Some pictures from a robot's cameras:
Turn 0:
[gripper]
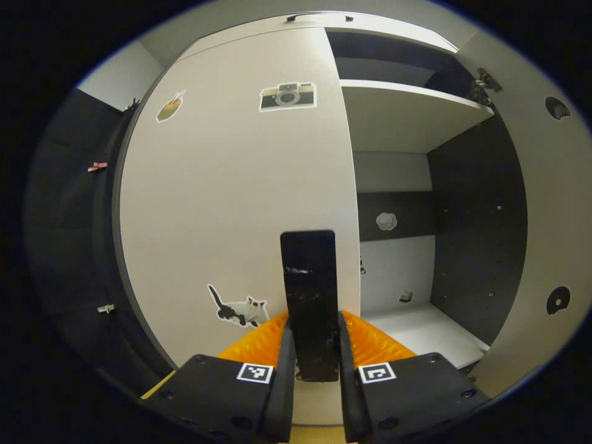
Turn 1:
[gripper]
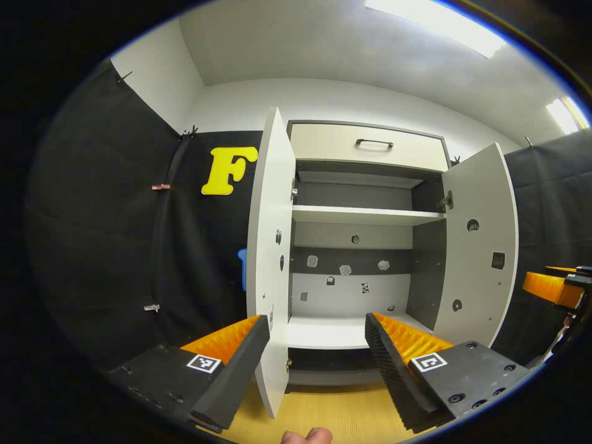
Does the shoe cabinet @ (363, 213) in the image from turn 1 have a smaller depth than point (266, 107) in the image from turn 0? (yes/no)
no

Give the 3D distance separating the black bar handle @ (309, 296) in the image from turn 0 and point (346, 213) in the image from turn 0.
7.2cm

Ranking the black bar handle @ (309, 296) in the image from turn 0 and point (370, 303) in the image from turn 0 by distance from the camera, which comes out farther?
point (370, 303) in the image from turn 0

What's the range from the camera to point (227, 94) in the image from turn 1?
112.5cm

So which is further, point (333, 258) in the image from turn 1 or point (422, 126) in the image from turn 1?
point (422, 126) in the image from turn 1

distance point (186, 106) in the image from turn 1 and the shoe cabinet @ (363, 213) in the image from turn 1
146.2cm

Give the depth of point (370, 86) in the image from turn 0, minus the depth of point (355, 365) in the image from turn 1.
-37.6cm

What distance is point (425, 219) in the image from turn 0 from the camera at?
40.1cm

